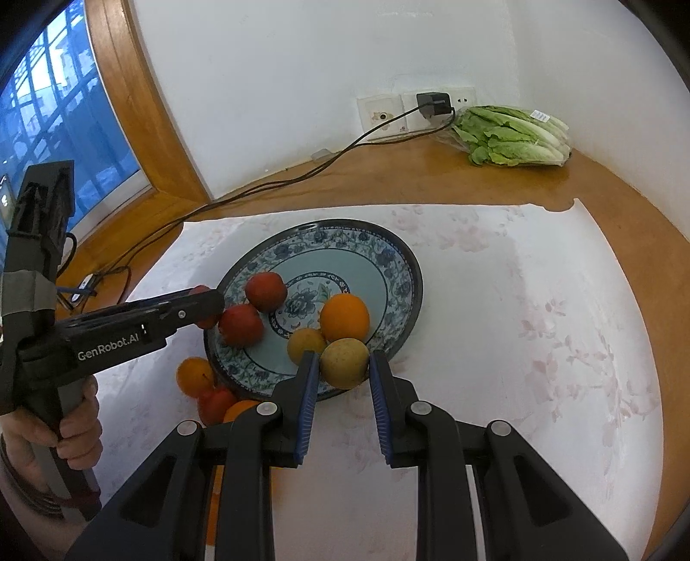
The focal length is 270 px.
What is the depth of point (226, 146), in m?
0.40
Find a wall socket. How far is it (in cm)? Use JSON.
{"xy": [461, 96], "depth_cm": 40.2}
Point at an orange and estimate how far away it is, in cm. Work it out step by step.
Location: (343, 318)
Endpoints: (319, 317), (369, 317)
Size in pixels = 369 − 319 = 50 px
Real size ≈ 3.0 cm
Depth = focal length × real size ÷ size in pixels = 270 × 3.0 ÷ 50 = 16.2 cm
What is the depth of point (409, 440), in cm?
6.7
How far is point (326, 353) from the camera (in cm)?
12.2
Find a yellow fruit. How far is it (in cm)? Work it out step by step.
Location: (346, 357)
Endpoints: (344, 338), (344, 389)
Size in pixels = 389 − 338 = 51 px
Real size ≈ 2.4 cm
Depth = focal length × real size ÷ size in pixels = 270 × 2.4 ÷ 51 = 12.7 cm
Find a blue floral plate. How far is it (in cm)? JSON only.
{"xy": [322, 260], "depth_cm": 23.3}
